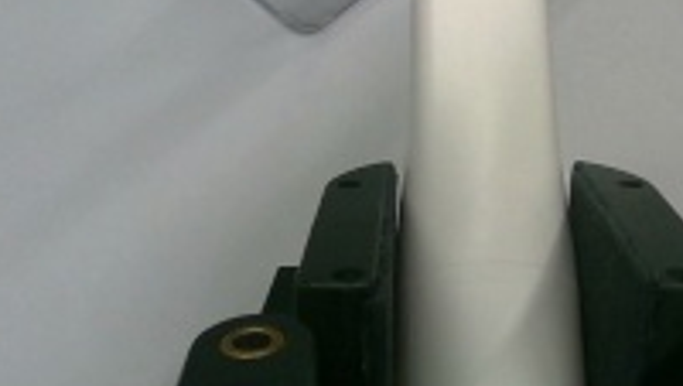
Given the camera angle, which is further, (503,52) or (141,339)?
(141,339)

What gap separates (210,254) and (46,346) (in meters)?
0.045

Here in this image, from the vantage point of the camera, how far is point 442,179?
0.099m

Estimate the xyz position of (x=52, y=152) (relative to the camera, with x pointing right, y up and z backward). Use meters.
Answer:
(-0.077, 0.010, -0.214)

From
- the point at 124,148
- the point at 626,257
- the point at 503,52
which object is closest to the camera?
the point at 626,257

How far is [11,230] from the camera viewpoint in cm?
20.3

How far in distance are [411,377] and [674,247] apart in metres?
0.036

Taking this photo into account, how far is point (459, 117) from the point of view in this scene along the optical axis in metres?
0.100

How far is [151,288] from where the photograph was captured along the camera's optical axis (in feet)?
0.635

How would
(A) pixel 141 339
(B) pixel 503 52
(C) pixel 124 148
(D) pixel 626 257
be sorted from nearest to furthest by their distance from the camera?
(D) pixel 626 257 → (B) pixel 503 52 → (A) pixel 141 339 → (C) pixel 124 148

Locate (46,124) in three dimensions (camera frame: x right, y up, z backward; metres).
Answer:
(-0.080, 0.018, -0.218)

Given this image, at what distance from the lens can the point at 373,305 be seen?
78 mm

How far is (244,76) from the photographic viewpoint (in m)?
0.223

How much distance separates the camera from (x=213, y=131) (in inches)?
8.45

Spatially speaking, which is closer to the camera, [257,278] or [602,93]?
[257,278]

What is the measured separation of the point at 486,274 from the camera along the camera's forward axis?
0.306 feet

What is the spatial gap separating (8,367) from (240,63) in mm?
102

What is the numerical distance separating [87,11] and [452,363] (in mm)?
186

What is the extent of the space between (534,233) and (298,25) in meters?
0.150

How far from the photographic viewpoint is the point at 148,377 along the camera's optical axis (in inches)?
7.18

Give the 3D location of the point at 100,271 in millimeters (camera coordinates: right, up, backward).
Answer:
(-60, -20, -196)

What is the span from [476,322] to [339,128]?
0.128m

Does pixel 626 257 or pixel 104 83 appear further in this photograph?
pixel 104 83
